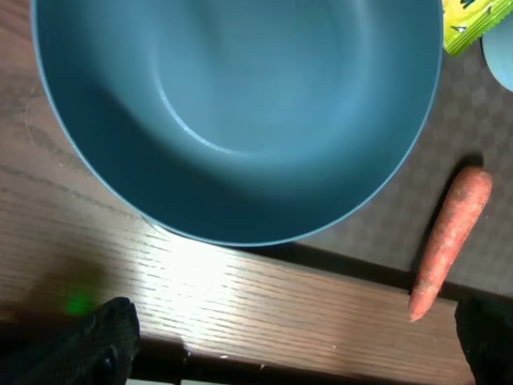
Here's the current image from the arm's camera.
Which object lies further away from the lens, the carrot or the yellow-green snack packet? The carrot.
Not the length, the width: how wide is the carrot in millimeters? Around 24 mm.
